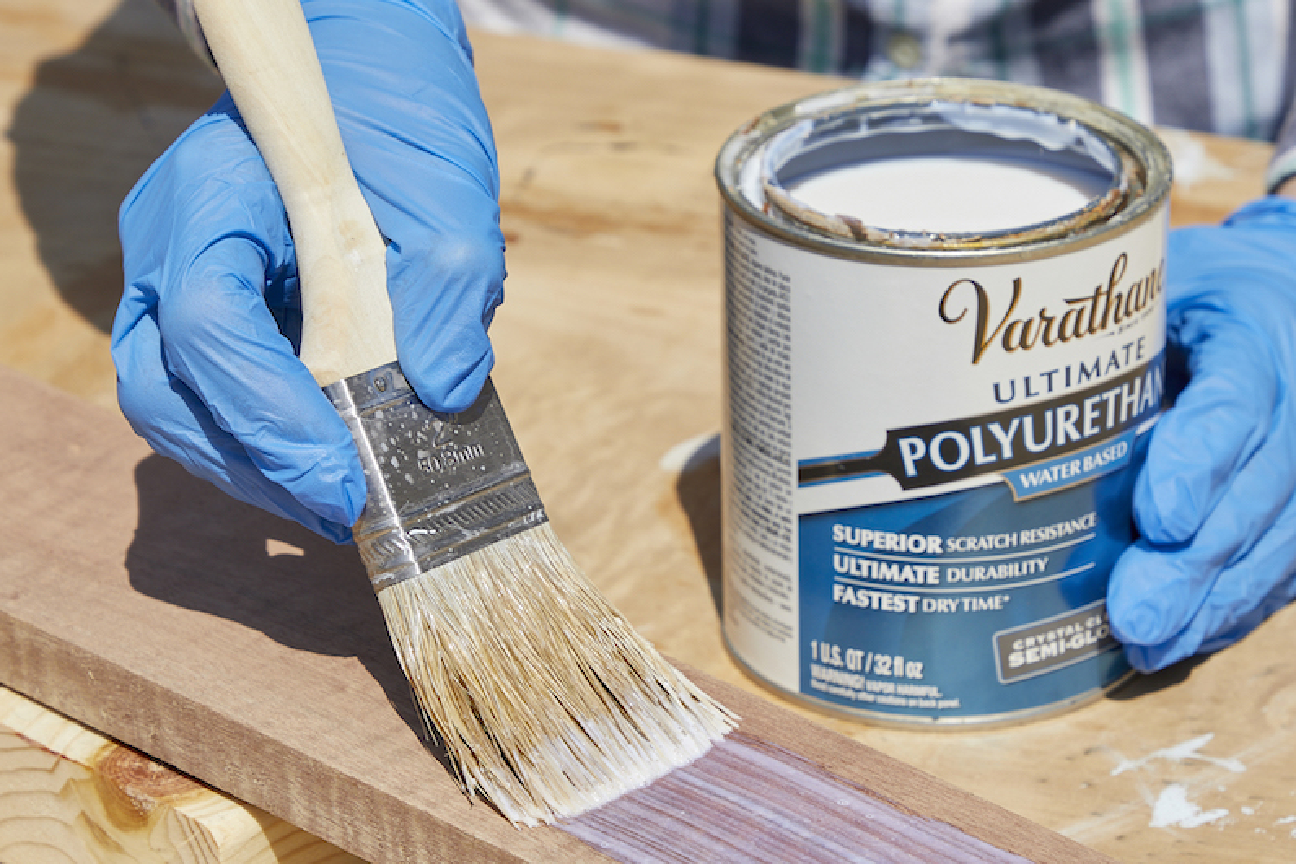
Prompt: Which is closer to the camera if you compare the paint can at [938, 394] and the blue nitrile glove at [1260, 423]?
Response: That's the paint can.

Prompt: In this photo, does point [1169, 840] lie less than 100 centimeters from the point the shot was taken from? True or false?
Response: true

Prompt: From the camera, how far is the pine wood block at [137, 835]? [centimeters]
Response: It's 58.8 centimeters away.

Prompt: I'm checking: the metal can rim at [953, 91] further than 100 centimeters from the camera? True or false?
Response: false

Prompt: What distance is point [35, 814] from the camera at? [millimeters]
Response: 604 millimeters.

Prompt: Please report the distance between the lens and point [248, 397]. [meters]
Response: Estimated at 0.562 meters.

